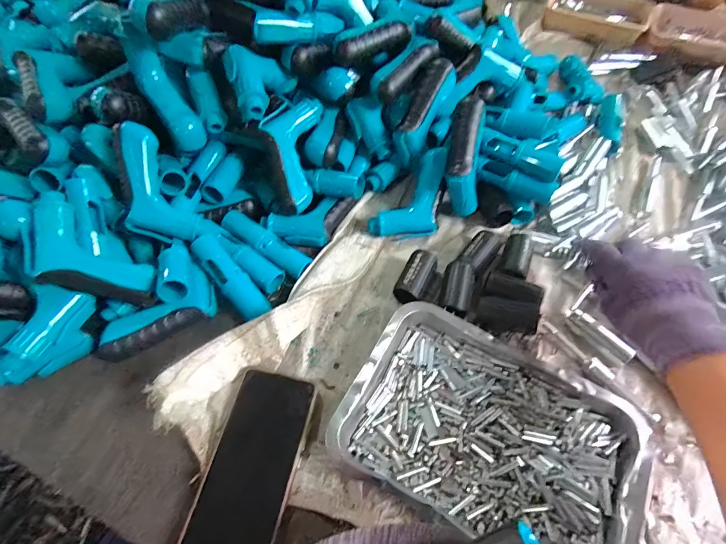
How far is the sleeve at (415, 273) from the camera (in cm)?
45.4
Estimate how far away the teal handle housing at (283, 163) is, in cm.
48.5
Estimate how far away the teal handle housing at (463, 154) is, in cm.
48.9
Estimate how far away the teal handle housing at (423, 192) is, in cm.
49.9
